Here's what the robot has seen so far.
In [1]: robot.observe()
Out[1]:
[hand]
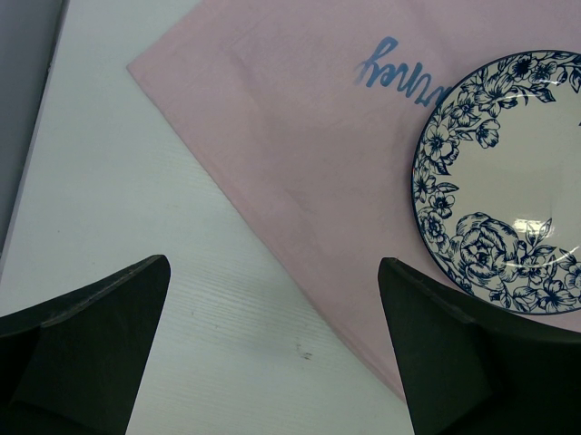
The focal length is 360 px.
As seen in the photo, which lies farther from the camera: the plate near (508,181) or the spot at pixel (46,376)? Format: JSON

{"estimate": "plate near (508,181)"}

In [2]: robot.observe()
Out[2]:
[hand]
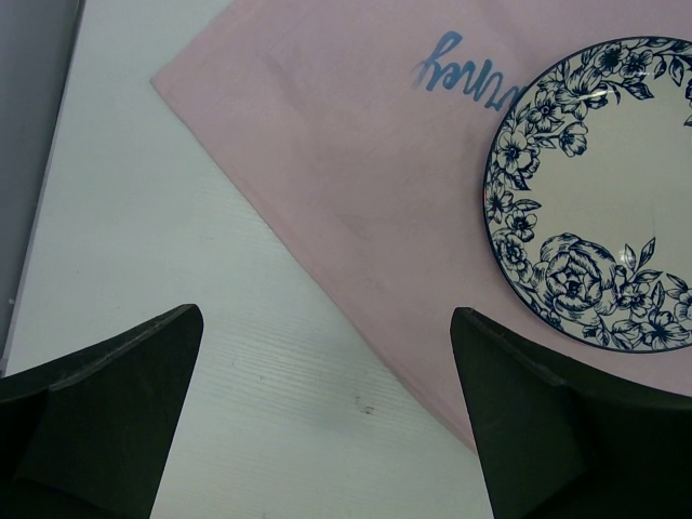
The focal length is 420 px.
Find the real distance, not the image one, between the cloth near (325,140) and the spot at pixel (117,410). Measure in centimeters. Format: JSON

{"estimate_cm": 25.5}

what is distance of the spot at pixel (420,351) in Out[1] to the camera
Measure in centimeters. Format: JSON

{"estimate_cm": 10.4}

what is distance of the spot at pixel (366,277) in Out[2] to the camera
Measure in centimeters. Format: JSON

{"estimate_cm": 31.4}

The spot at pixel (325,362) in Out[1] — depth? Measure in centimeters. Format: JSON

{"estimate_cm": 31.5}

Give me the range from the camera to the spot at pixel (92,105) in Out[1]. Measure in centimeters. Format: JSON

{"estimate_cm": 31.2}

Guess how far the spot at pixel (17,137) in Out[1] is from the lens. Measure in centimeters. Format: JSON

{"estimate_cm": 32.6}

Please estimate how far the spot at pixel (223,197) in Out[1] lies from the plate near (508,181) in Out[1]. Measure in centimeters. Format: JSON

{"estimate_cm": 24.7}

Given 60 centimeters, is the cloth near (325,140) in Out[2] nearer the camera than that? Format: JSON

{"estimate": true}

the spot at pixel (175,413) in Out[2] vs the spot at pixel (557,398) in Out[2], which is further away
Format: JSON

{"estimate": "spot at pixel (175,413) in Out[2]"}

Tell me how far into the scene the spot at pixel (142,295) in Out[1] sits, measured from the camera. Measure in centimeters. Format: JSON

{"estimate_cm": 12.3}

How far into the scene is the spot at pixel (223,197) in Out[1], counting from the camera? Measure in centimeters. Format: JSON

{"estimate_cm": 31.1}

